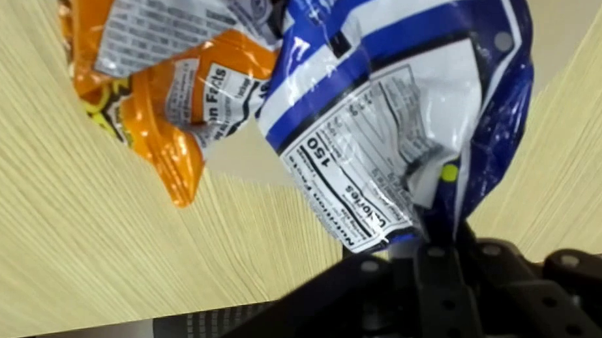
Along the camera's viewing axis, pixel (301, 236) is 479 mm out.
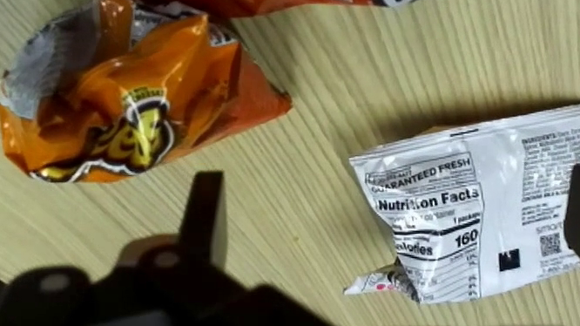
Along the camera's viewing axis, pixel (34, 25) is 254 mm out.
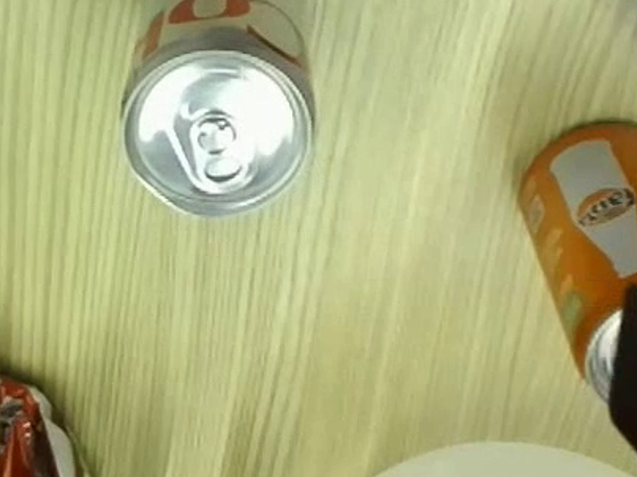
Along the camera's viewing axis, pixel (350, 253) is 479 mm out.
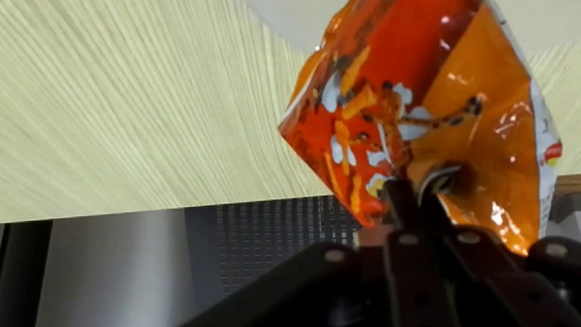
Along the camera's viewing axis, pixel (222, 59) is 403 mm out.
